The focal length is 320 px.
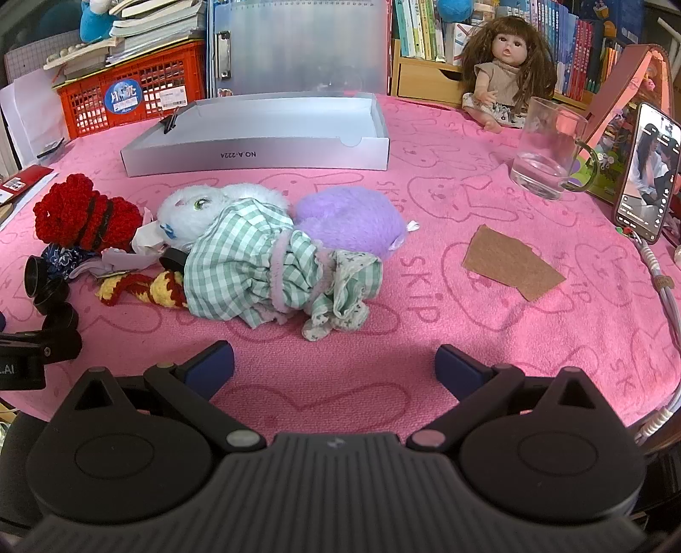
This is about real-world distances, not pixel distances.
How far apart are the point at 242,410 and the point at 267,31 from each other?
603 mm

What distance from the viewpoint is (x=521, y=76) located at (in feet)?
1.390

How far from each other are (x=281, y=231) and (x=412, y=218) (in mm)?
126

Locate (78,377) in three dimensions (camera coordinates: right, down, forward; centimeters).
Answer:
(-15.5, 6.1, 13.3)

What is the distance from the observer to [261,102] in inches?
17.55

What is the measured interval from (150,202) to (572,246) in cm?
40.1

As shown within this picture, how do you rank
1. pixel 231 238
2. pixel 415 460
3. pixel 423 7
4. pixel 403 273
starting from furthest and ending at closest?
pixel 423 7 > pixel 403 273 > pixel 231 238 > pixel 415 460

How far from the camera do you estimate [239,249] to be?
0.145 m

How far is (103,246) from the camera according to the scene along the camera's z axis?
0.178 meters

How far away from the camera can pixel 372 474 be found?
4.7cm

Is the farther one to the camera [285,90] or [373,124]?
[285,90]

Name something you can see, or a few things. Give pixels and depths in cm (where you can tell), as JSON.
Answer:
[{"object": "purple plush", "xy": [349, 217], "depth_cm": 18.2}, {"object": "propped phone", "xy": [647, 170]}, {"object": "glass mug", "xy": [550, 153]}, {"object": "green checked dress", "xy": [256, 264], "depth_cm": 14.6}, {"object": "doll", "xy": [503, 64], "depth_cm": 42.1}, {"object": "brown card", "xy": [511, 264], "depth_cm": 21.1}]

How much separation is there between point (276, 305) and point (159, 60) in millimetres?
608

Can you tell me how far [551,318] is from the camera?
0.176m

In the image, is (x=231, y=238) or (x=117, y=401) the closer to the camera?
(x=117, y=401)

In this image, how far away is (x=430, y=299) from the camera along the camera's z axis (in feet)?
0.611

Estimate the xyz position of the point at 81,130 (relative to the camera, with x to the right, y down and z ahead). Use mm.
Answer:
(-614, -343, 501)

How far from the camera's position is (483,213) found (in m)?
0.259
